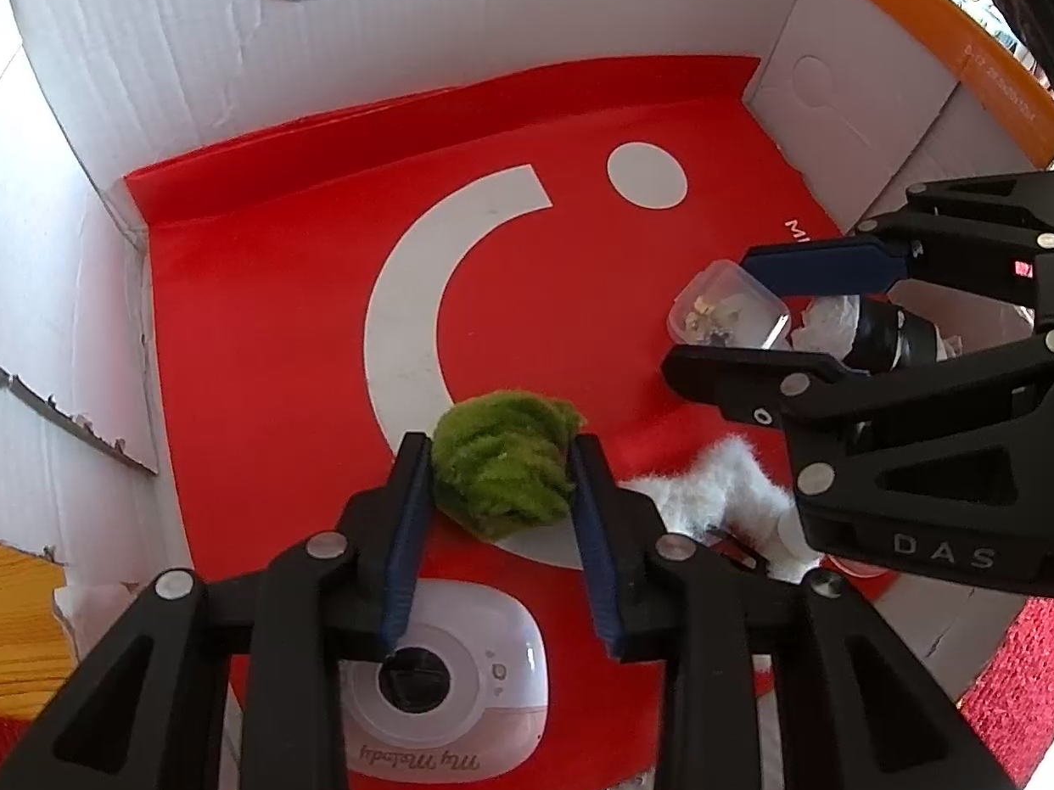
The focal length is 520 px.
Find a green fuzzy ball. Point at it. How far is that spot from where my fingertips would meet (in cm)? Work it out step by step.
Where the fingertips would meet: pixel (500, 454), depth ≈ 13.1 cm
Green fuzzy ball: pixel (501, 447), depth ≈ 10.5 cm
Forward = object depth - fingertip depth = 10.5 - 13.1 = -2.6 cm
Right of the fingertips ≈ 0.0 cm
Down from the fingertips ≈ -0.8 cm
Straight-line distance = √(forward² + right² + down²) = √((-2.6)² + 0.0² + (-0.8)²) = 2.7 cm
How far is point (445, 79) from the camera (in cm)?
15.9
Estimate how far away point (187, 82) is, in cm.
11.8
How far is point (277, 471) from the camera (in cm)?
12.2
